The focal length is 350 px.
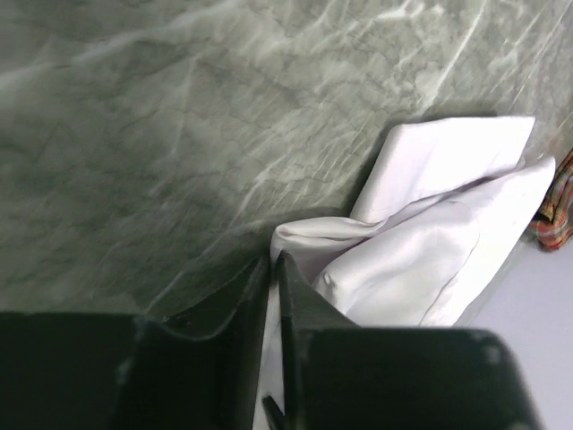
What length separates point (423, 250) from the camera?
0.588 ft

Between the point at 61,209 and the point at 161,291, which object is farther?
the point at 161,291

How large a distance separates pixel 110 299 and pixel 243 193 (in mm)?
56

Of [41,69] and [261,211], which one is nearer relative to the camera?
[41,69]

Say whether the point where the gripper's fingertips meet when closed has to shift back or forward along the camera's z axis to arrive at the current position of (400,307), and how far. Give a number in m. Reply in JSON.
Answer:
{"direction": "forward", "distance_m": 0.060}

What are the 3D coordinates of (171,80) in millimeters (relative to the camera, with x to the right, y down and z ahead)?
(-29, -35, 90)

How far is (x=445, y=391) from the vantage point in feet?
0.099

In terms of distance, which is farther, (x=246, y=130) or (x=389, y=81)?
(x=389, y=81)

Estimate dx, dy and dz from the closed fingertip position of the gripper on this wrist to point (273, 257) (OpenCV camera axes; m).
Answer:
(0.001, -0.001, 0.000)

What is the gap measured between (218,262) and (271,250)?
2.4cm

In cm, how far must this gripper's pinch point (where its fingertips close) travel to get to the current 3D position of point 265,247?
0.5

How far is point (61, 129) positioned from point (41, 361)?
65 mm

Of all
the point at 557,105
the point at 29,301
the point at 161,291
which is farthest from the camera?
the point at 557,105

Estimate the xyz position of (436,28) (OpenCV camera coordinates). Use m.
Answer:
(0.064, -0.080, 0.148)

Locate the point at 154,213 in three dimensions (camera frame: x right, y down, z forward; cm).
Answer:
(-4.0, -0.1, 10.6)

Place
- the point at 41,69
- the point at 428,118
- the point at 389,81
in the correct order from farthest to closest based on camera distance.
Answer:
the point at 428,118 > the point at 389,81 > the point at 41,69

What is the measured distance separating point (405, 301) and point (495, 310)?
648mm

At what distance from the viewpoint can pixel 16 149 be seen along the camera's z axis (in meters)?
0.076

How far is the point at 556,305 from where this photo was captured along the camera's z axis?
2.184 feet

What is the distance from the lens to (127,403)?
4.4cm

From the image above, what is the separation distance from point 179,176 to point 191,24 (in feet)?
0.136

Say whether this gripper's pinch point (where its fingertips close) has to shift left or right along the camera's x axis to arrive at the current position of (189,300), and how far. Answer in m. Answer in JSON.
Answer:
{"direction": "left", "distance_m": 0.019}

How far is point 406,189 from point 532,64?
148 millimetres

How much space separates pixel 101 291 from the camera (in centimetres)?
10.8

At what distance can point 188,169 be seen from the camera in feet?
0.348

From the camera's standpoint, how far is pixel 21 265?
8.9 cm

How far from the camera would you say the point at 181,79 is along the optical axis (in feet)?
0.299
